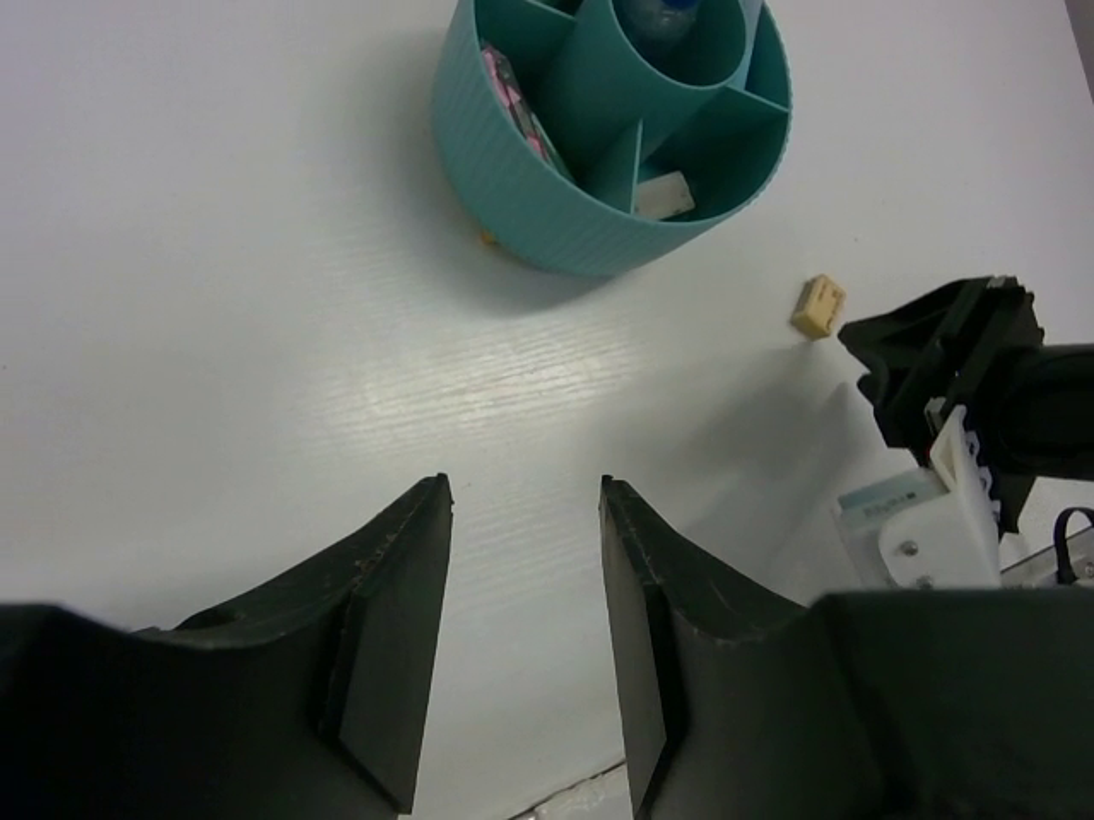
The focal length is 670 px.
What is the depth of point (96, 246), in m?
0.27
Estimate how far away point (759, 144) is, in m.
0.30
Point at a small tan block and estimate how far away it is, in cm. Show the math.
Location: (817, 306)
Edge pixels: (808, 337), (830, 278)
Size in the image = √((830 − 808)² + (337 − 278)²) = 63 px
Actual size ≈ 3.9 cm
Depth = focal length × actual size / size in the image = 670 × 3.9 / 63 = 41.5 cm
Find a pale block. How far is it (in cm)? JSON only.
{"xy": [664, 192], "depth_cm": 33.2}
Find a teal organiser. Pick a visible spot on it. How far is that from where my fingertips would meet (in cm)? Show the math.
Where the fingertips would meet: at (522, 494), depth ≈ 14.9 cm
Teal organiser: at (580, 205), depth ≈ 25.7 cm
Forward = object depth − fingertip depth = 25.7 − 14.9 = 10.8 cm
Right of the fingertips ≈ 1.7 cm
Down from the fingertips ≈ -9.7 cm
Total distance = √(forward² + right² + down²) = √(10.8² + 1.7² + (-9.7)²) = 14.6 cm
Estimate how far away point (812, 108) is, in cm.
43.4
